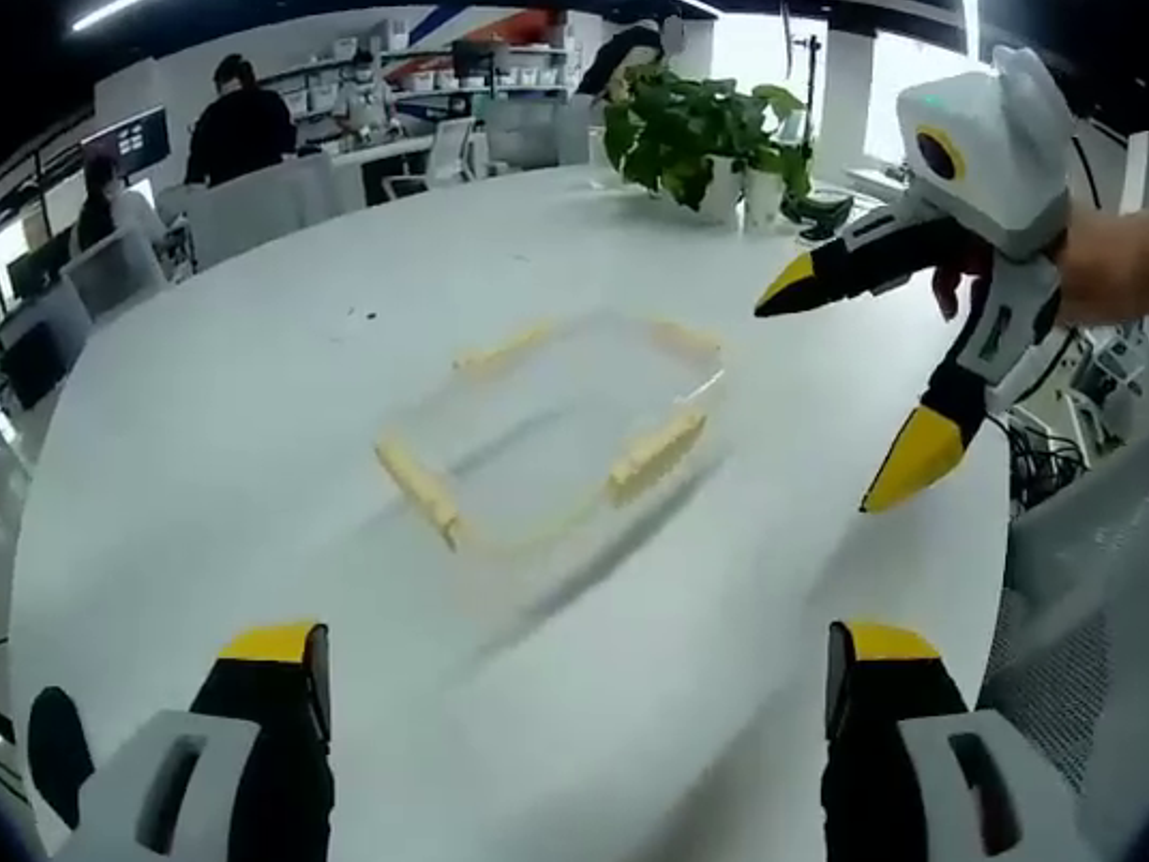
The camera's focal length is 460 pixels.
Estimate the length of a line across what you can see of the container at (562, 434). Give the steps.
True size ≈ 12.9 cm
Edge pixels: (509, 340), (629, 530)
Size in pixels = √((629 − 509)² + (530 − 340)²) = 225 px
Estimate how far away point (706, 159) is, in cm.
63.4
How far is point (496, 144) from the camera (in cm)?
210.1
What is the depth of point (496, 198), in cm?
82.9
